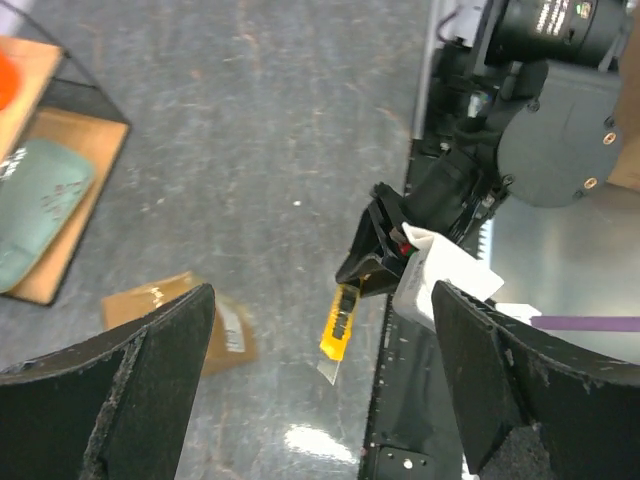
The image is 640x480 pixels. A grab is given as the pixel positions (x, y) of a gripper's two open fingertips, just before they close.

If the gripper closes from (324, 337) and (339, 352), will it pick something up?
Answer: No

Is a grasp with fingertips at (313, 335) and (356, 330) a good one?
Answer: Yes

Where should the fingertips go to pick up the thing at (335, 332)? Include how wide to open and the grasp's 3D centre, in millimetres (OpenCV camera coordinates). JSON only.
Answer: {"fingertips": [[313, 327], [359, 340]], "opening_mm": 44, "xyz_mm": [10, 87, 368]}

